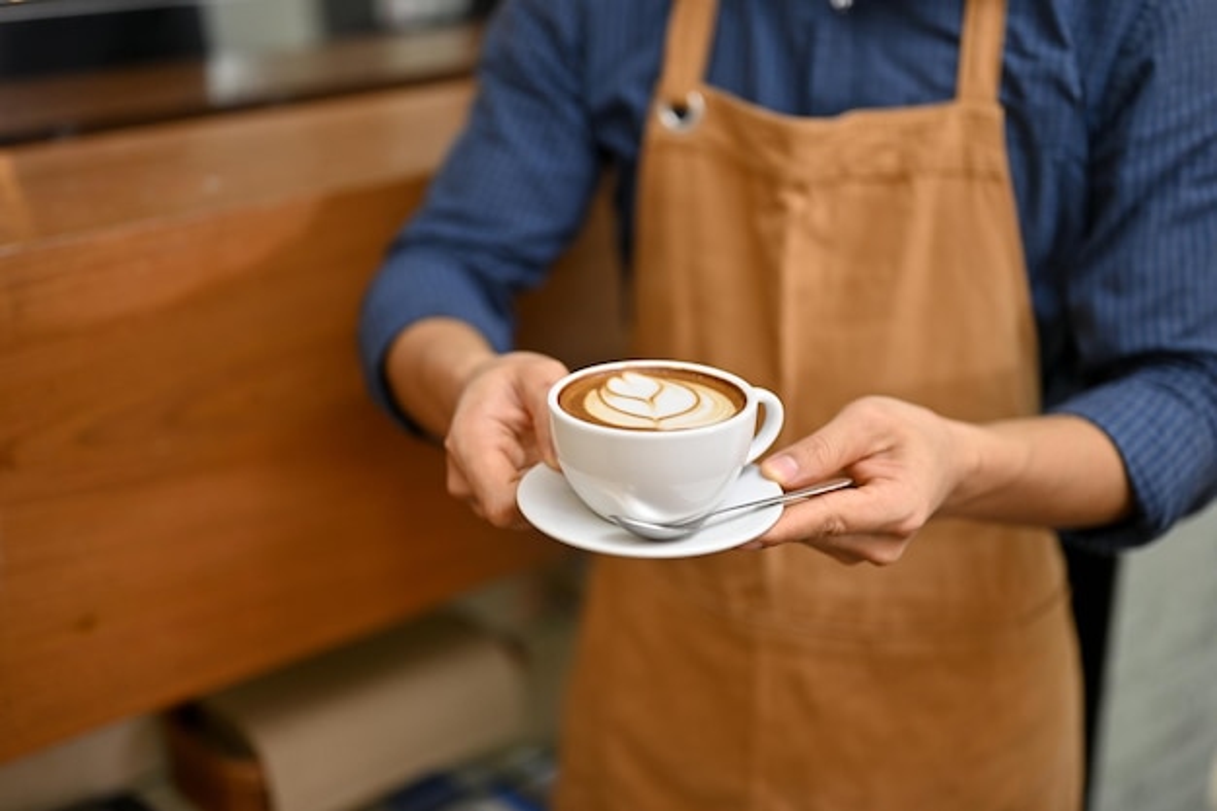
(1) What is the depth value of the white coffee cup? (Unit: feet) Round it. Return JSON.
Solution: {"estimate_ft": 4}
(2) How far away does the white saucer sit from the point where this was shot? (Unit: feet) Round it. Return JSON.
Solution: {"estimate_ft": 4}
(3) which of the metal spoon and the spot at (x=978, y=609) does the camera see from farther away
Return JSON.
Solution: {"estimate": "spot at (x=978, y=609)"}
(4) Please tell me the depth of the spot at (x=904, y=18) as seen from the camera. (Unit: feet) Round it. Return JSON.
Solution: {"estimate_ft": 5}
(5) distance from camera to the spot at (x=871, y=666)? (Unit: feet) Round it. Return JSON.
Solution: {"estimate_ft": 5}
(6) How far from the camera would you say the spot at (x=162, y=368) is? (Unit: feet) Round it. Return JSON.
Solution: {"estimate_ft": 5}
